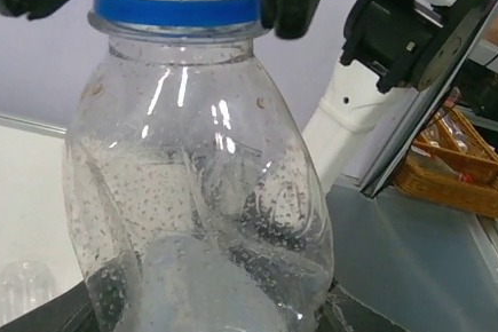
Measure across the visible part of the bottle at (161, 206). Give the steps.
True size: about 4.7 cm
Edges: (70, 228), (314, 172)
Apparent size = sqrt((314 - 70)^2 + (228 - 172)^2) = 250 px
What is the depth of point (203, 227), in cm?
8.5
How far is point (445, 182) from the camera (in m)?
0.927
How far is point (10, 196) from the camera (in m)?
0.660
